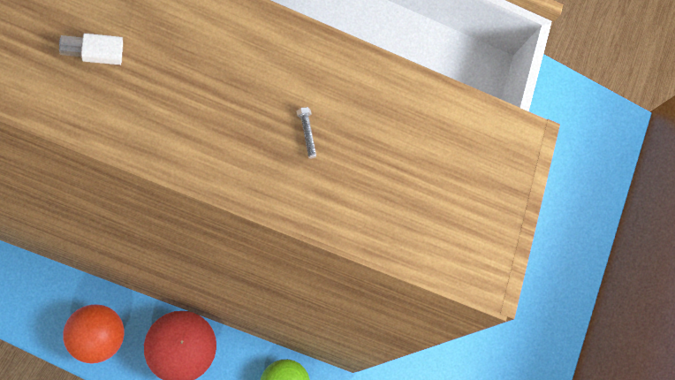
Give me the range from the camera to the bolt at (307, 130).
About 53.7 cm.
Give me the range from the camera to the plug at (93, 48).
About 51.3 cm.
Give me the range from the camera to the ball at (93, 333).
About 82.2 cm.
